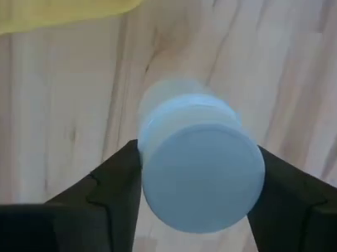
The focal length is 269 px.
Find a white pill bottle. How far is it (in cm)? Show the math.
Location: (201, 171)
Edges: (141, 161), (259, 148)
Span in the image = √((259 − 141)² + (161 − 148)²) = 119 px
Actual span ≈ 3.4 cm
Distance = focal length × actual span ÷ span in the image = 269 × 3.4 ÷ 119 = 7.7 cm
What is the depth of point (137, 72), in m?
0.205
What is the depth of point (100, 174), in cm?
7.3
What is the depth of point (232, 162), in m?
0.077
